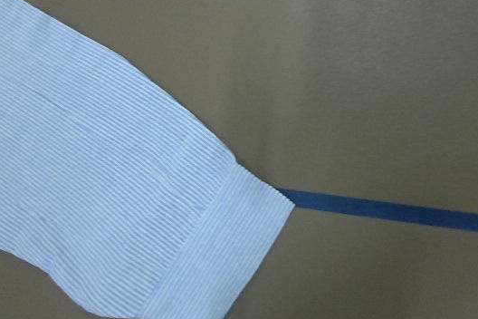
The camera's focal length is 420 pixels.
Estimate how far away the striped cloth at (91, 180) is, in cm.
26.8
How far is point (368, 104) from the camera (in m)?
0.254
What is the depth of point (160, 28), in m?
0.283
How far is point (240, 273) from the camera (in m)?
0.248
